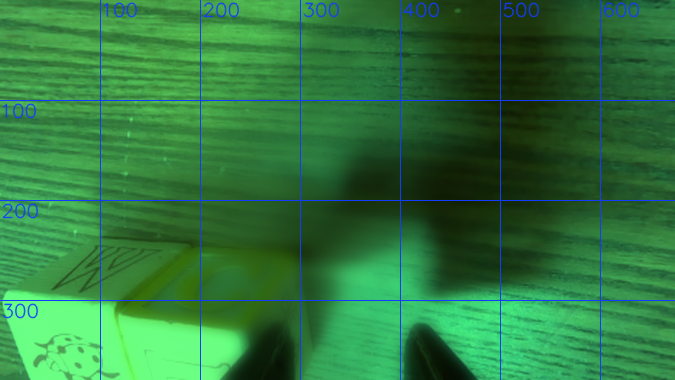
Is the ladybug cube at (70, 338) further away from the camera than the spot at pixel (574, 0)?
Yes.
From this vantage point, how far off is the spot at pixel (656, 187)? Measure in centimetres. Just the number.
8.6
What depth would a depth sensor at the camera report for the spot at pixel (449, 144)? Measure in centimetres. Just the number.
9.4
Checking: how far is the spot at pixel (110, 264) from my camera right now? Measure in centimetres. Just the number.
11.5
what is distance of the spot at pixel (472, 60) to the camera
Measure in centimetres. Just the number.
8.6
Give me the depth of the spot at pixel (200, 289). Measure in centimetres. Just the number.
10.3
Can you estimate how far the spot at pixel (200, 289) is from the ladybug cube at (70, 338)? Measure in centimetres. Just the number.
3.0
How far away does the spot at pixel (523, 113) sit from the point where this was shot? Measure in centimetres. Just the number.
8.7
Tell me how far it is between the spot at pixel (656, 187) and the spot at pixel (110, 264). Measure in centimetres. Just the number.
11.9
